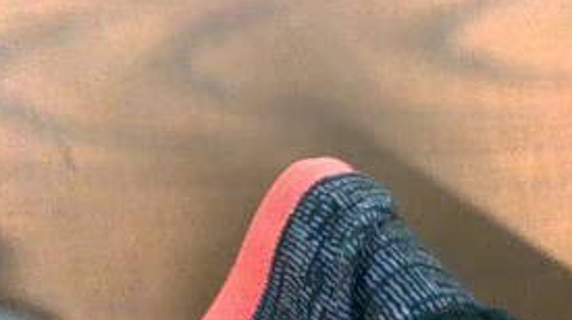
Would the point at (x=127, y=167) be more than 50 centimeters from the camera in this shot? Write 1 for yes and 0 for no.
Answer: 0
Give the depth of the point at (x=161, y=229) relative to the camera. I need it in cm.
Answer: 27.4 centimeters
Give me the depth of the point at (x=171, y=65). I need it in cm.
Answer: 30.5 centimeters
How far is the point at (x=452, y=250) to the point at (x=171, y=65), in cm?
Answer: 14.5 centimeters
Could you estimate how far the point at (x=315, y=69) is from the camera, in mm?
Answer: 302 millimeters
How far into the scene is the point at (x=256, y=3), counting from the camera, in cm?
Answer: 31.8 centimeters
